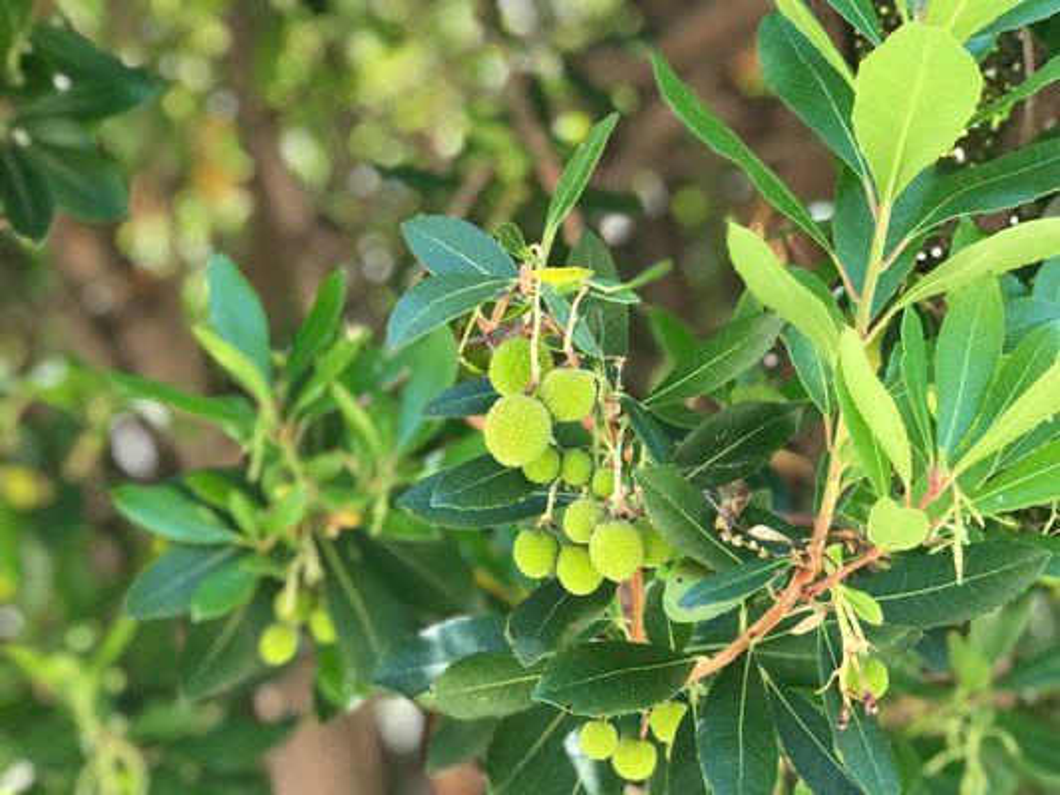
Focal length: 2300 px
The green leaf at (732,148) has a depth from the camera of 60 centimeters.
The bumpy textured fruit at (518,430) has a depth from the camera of 57 centimeters.
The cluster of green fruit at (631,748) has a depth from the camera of 64 centimeters.
